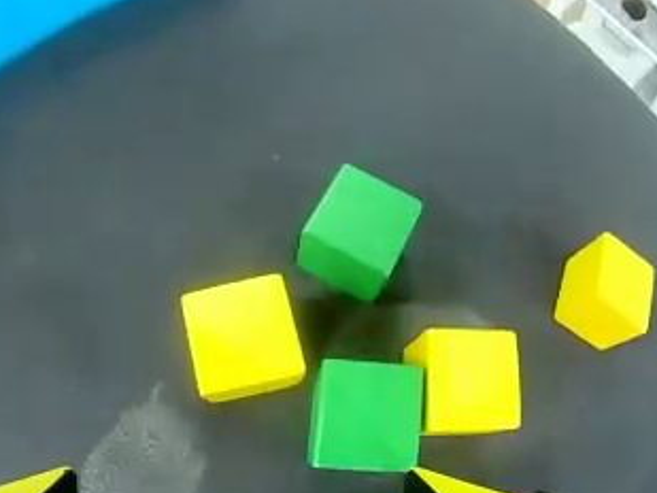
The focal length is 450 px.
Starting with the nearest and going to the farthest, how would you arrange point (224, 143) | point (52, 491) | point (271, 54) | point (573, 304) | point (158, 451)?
point (52, 491)
point (158, 451)
point (573, 304)
point (224, 143)
point (271, 54)

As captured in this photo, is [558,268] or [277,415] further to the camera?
[558,268]

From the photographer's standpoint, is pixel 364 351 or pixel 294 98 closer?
pixel 364 351

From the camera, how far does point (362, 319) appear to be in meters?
0.152

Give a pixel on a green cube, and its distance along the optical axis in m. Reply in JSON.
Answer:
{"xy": [368, 413], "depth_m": 0.113}

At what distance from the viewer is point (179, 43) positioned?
0.669 ft

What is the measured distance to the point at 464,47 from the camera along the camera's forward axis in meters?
0.219

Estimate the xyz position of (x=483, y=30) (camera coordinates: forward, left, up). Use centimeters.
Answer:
(22.9, -9.3, 12.7)

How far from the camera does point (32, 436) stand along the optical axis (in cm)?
12.2

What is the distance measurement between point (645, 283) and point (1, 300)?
0.247 metres

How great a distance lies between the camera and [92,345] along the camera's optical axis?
0.139 m

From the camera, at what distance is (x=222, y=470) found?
0.127m

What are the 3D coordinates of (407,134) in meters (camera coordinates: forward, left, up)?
(0.187, -0.034, 0.048)

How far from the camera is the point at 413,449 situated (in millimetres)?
110

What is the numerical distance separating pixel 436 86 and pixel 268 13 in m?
0.095

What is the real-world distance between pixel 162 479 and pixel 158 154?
0.414ft

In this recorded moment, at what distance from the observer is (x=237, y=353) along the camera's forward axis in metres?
0.116

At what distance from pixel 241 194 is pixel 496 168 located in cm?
10.8

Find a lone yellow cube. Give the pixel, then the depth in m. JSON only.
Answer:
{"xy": [604, 290], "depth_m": 0.138}
